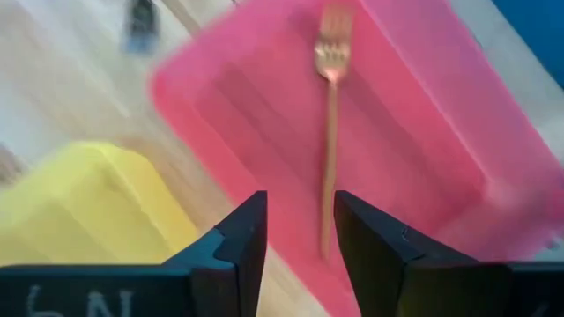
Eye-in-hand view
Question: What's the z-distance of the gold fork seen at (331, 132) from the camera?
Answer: ~0.251 m

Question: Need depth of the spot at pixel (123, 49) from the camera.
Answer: ~0.241 m

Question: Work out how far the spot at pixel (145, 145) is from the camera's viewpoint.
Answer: ~0.249 m

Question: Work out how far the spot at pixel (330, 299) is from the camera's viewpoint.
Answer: ~0.267 m

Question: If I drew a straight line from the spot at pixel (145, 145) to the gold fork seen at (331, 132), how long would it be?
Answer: ~0.162 m

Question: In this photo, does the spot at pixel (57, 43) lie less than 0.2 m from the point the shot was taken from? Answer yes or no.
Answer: no

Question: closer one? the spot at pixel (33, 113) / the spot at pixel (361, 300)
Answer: the spot at pixel (361, 300)

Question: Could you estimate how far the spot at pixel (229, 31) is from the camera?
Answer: ~0.245 m

